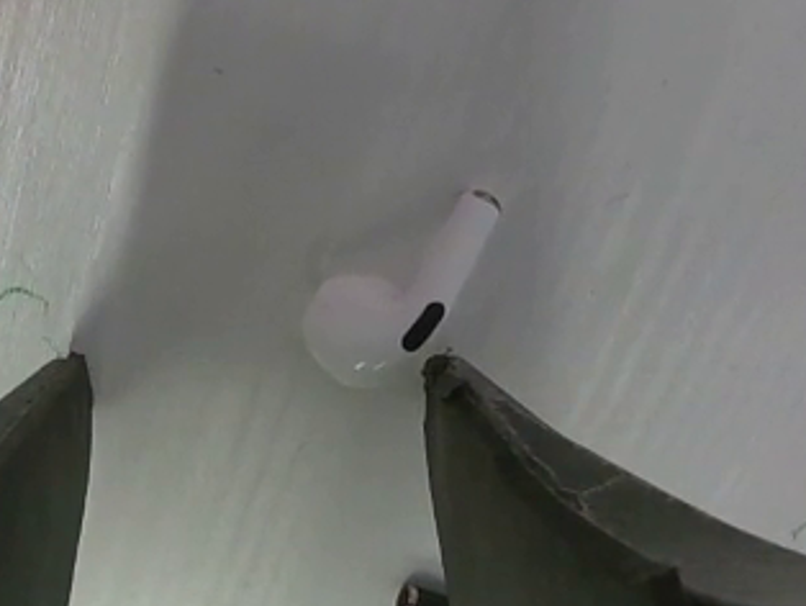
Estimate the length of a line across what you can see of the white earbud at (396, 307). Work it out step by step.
True size: about 2.8 cm
Opposite edges: (317, 358), (477, 256)
Size in pixels = sqrt((477 - 317)^2 + (358 - 256)^2) = 190 px
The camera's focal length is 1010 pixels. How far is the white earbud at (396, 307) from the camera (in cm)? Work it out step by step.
Depth = focal length * true size / size in pixels = 1010 * 2.8 / 190 = 14.9 cm
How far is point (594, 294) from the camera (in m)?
0.148
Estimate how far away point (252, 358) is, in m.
0.151
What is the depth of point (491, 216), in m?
0.142
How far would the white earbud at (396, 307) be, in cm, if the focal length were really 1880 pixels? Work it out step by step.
Depth = focal length * true size / size in pixels = 1880 * 2.8 / 190 = 27.7 cm
